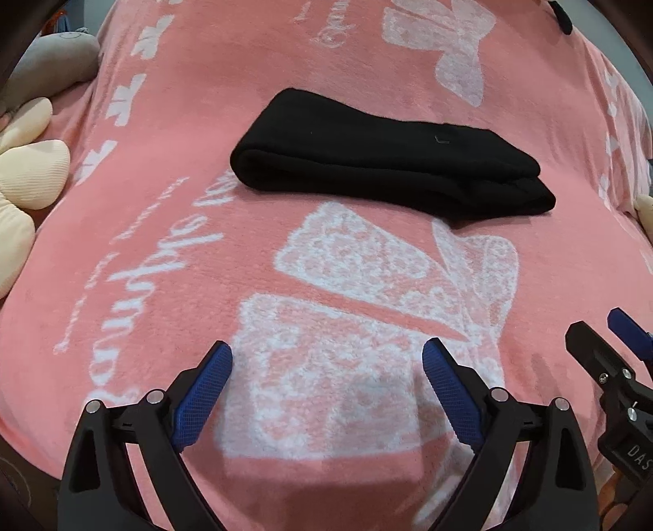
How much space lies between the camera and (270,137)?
0.597ft

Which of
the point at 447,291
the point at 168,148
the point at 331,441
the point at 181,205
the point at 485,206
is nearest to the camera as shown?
the point at 331,441

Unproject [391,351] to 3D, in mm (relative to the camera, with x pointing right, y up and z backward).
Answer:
(33, -39, -123)

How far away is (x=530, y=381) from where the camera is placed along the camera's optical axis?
0.123 meters

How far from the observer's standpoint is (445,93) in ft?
1.037

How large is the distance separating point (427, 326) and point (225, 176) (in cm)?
21.8

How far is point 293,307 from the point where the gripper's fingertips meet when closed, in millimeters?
25

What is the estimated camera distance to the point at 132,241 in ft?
0.519

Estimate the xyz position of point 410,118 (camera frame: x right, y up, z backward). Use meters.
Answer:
(0.134, 0.252, -0.336)

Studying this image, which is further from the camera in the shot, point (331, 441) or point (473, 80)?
point (473, 80)

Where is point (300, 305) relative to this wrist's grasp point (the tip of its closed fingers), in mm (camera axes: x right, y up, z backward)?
(-15, 18, -5)

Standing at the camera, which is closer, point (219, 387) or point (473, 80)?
point (219, 387)

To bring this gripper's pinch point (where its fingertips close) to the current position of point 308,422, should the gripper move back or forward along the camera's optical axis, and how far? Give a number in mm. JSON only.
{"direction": "back", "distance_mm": 34}

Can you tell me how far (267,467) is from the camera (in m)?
0.083

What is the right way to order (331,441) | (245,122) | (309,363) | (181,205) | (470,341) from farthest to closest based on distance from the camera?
(245,122) → (181,205) → (470,341) → (309,363) → (331,441)

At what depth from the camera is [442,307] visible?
152 millimetres

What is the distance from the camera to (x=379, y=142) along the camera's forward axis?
210mm

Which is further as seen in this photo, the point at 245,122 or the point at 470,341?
the point at 245,122

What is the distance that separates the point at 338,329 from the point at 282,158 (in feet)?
0.448

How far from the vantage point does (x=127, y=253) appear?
0.150 m

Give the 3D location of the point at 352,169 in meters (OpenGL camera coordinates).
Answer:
(0.020, 0.086, -0.193)

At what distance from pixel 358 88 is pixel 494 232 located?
0.299 m

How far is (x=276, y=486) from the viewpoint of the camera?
7.7cm

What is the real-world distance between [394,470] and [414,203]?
20.8 centimetres

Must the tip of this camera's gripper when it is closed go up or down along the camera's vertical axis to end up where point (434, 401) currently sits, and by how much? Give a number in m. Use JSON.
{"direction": "down", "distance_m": 0.027}

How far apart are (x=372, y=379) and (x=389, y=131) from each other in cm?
25.5

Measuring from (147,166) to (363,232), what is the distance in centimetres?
29.3
